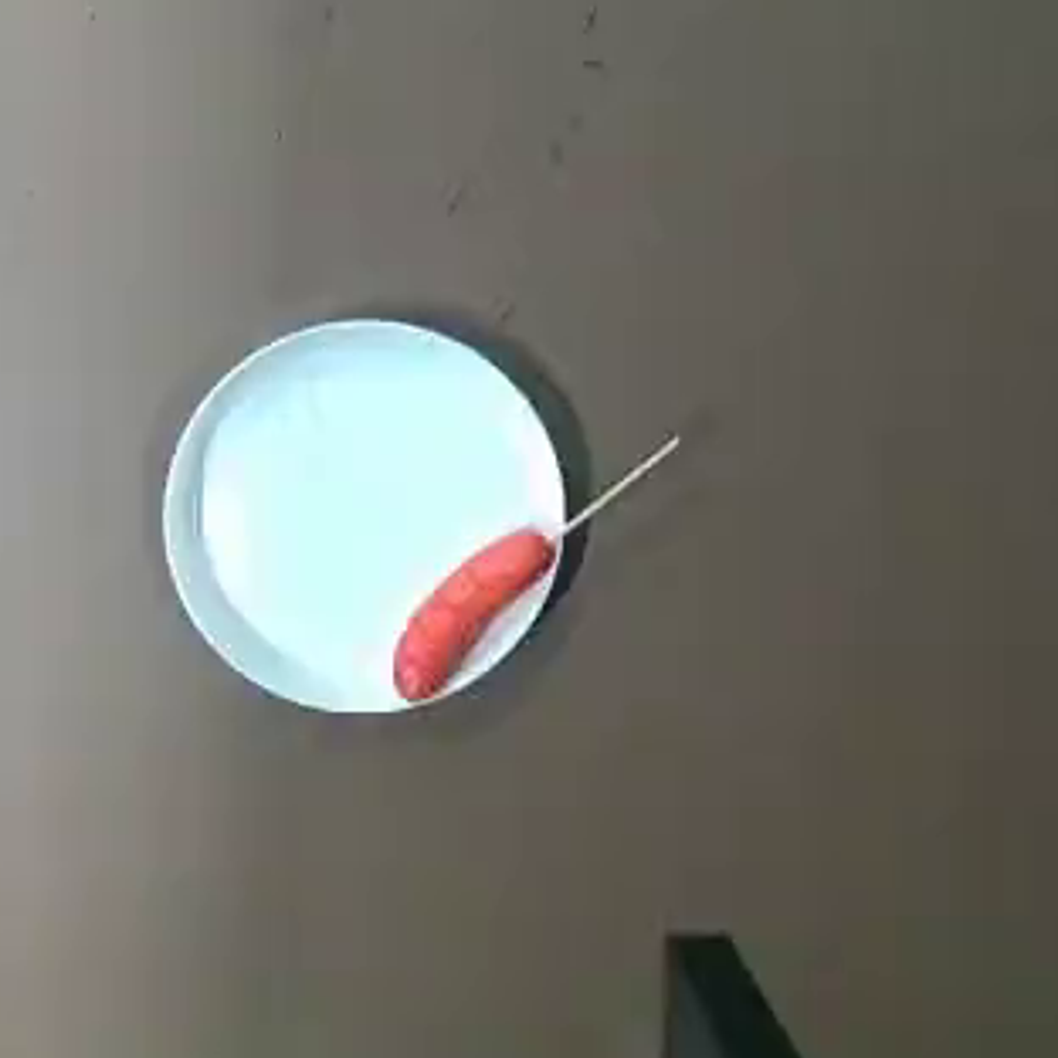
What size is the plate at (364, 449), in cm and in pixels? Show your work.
Physical size: about 18.2 cm
Edges: (220, 652), (475, 352)
Apparent size = sqrt((475 - 220)^2 + (652 - 352)^2) = 394 px
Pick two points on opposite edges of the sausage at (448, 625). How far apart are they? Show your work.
Physical size: about 9.4 cm
Edges: (397, 684), (531, 531)
Apparent size = sqrt((531 - 397)^2 + (684 - 531)^2) = 203 px
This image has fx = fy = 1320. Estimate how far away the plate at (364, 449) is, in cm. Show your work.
Depth = focal length * physical size / apparent size = 1320 * 18.2 / 394 = 61.0 cm
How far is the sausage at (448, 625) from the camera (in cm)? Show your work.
Depth = focal length * physical size / apparent size = 1320 * 9.4 / 203 = 61.1 cm
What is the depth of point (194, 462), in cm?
60.2
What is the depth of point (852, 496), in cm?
62.6
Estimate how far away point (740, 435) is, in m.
0.619
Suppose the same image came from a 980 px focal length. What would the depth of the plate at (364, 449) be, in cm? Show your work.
Depth = focal length * physical size / apparent size = 980 * 18.2 / 394 = 45.3 cm
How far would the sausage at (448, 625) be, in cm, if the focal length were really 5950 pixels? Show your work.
Depth = focal length * physical size / apparent size = 5950 * 9.4 / 203 = 275.5 cm
